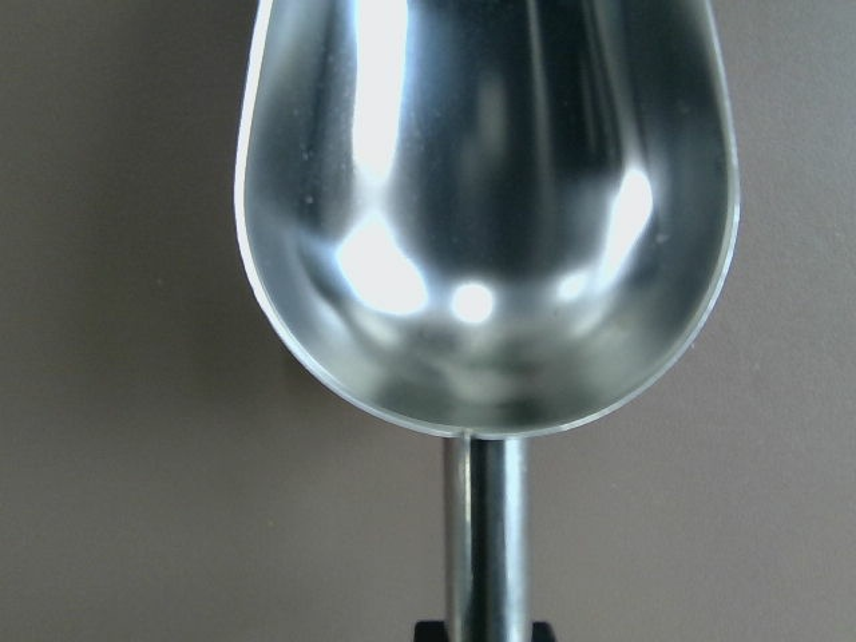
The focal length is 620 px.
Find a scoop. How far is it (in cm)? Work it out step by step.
Pixel: (486, 187)
Edge pixels: (270, 320), (704, 320)
Apparent size = 704 - 270 = 434 px
Physical size ≈ 8.7 cm
Depth = focal length * physical size / apparent size = 620 * 8.7 / 434 = 12.4 cm
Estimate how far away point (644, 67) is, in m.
0.133
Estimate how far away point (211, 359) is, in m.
0.183
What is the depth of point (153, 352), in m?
0.183
